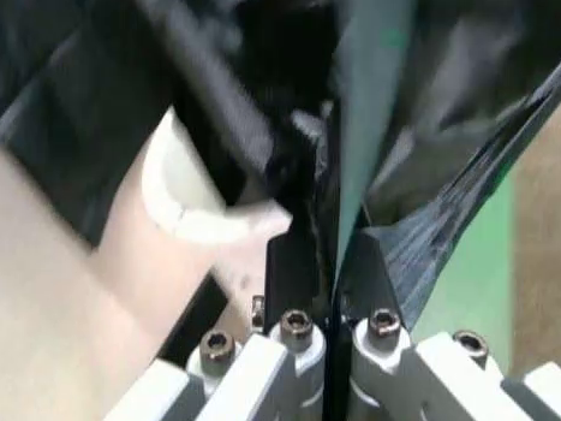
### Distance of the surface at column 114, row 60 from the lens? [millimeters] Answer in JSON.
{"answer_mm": 394}

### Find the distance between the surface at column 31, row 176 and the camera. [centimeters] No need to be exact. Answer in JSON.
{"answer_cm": 33}

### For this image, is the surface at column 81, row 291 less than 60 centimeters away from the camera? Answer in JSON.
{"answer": true}

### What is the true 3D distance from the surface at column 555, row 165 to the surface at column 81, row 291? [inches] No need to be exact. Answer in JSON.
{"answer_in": 22}

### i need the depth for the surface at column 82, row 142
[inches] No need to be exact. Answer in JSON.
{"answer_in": 15}

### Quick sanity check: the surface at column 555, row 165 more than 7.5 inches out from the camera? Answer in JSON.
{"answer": true}

